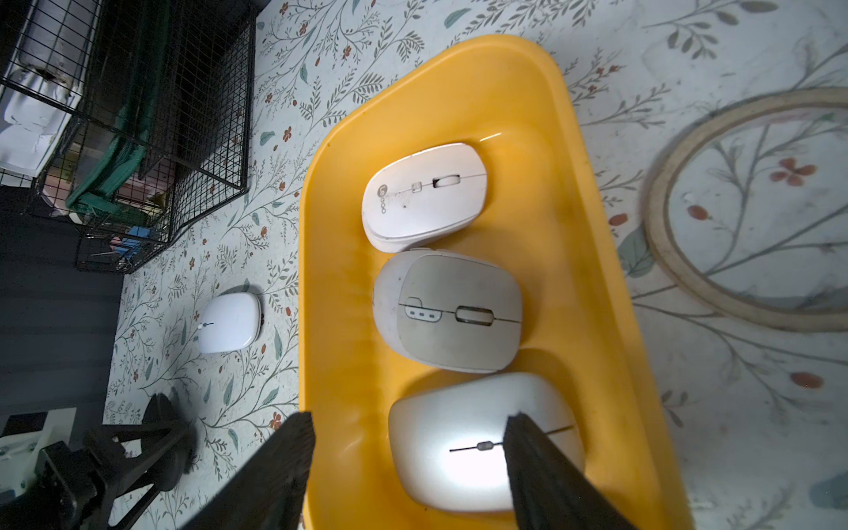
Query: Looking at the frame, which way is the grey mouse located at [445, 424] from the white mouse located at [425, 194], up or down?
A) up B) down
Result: B
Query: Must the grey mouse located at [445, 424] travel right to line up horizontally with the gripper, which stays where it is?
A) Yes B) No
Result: B
